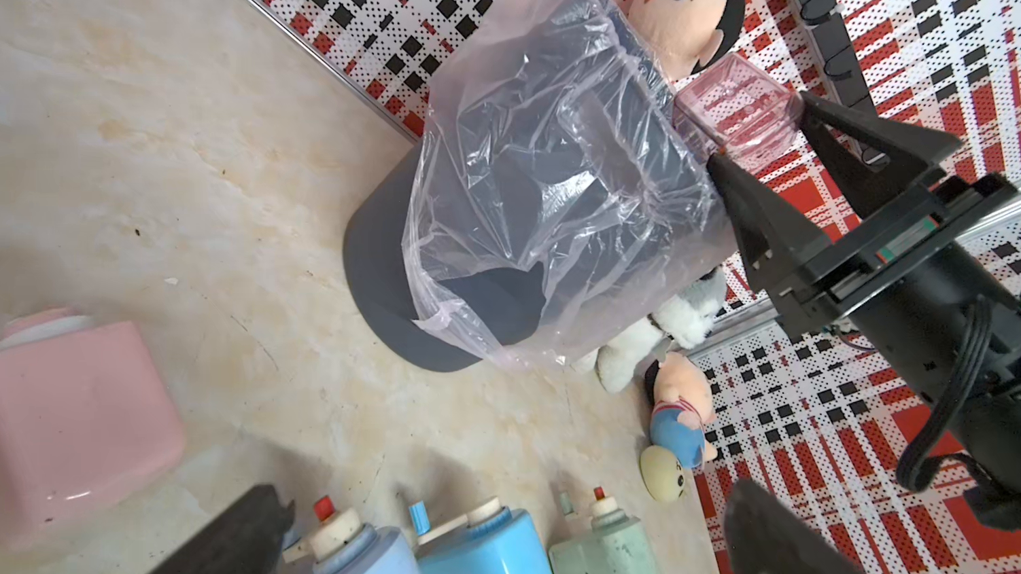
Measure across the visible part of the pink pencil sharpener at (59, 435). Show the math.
Physical span ≈ 7.9 cm
Edge pixels: (8, 325), (95, 510)
Span in the image = √((95 − 8)² + (510 − 325)²) = 204 px
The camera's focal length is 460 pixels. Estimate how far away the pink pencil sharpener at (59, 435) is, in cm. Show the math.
Distance from the camera = focal length × physical span / span in the image = 460 × 7.9 / 204 = 17.8 cm
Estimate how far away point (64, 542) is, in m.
0.211
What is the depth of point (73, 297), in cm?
25.6
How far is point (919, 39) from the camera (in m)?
0.563
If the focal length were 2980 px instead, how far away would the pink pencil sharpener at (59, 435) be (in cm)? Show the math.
Distance from the camera = focal length × physical span / span in the image = 2980 × 7.9 / 204 = 115.4 cm
